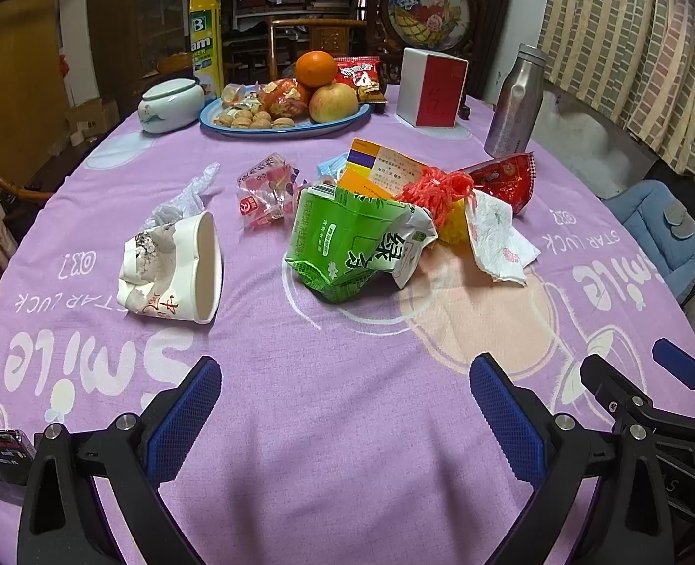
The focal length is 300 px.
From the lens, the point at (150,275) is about 20.2cm away.
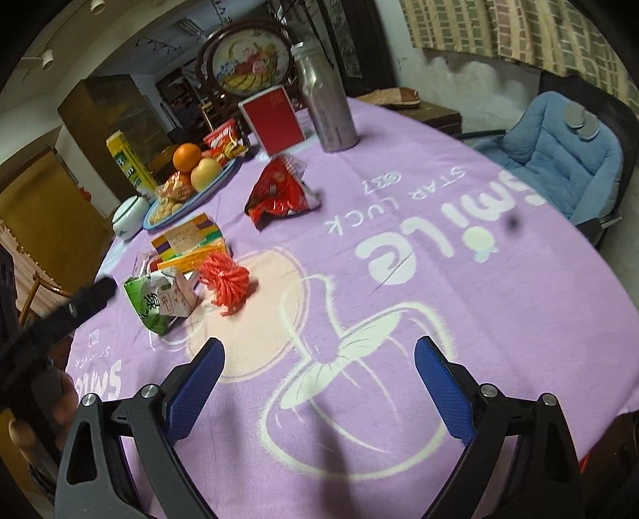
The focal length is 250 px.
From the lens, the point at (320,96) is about 32.5cm away.
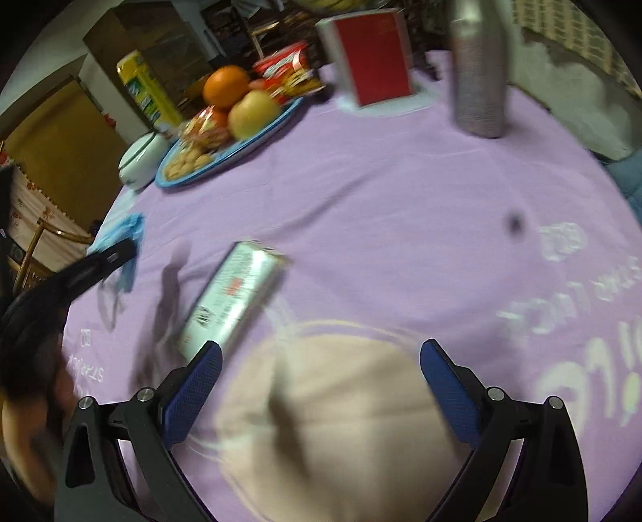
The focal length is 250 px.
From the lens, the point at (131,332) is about 21.5cm away.
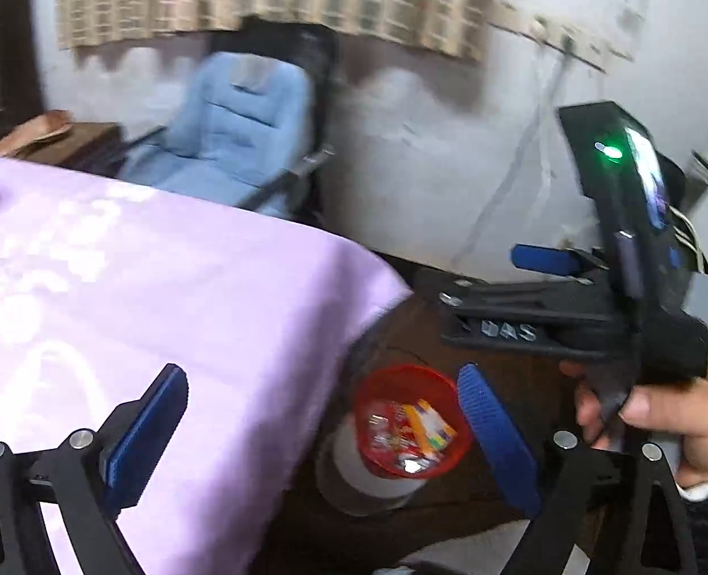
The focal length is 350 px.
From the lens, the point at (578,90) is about 67.8cm away.
